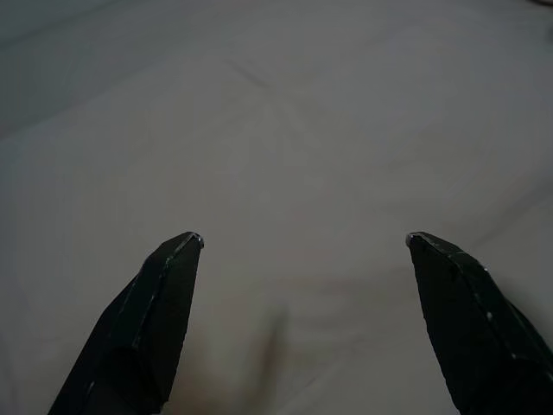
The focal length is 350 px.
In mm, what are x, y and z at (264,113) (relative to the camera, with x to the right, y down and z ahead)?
(-12, -79, 301)

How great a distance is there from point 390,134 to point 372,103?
0.036m

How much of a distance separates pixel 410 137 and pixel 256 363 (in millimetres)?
209

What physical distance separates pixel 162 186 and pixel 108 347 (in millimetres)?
218

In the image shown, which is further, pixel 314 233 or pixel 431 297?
pixel 314 233

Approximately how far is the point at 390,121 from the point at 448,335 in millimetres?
242

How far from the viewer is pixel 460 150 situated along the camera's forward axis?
0.944 ft

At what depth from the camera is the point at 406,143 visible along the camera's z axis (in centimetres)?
28.6

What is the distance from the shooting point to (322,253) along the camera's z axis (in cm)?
24.5

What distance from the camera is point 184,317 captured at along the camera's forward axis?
3.54 inches

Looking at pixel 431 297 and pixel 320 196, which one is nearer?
pixel 431 297

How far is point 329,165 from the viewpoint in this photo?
0.274 m

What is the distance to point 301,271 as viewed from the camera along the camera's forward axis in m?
0.239

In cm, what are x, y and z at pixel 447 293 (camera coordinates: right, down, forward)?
(4.0, 2.1, 8.4)

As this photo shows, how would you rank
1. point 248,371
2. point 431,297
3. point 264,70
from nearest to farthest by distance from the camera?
1. point 431,297
2. point 248,371
3. point 264,70

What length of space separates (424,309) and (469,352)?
0.077ft

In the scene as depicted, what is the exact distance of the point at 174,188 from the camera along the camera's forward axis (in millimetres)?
266

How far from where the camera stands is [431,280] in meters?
0.093

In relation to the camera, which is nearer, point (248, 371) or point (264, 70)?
point (248, 371)

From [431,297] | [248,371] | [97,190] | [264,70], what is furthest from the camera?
[264,70]

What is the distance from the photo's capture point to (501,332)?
66 mm

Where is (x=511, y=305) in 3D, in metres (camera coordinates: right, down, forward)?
(0.047, 0.020, 0.072)

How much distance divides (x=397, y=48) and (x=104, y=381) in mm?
369
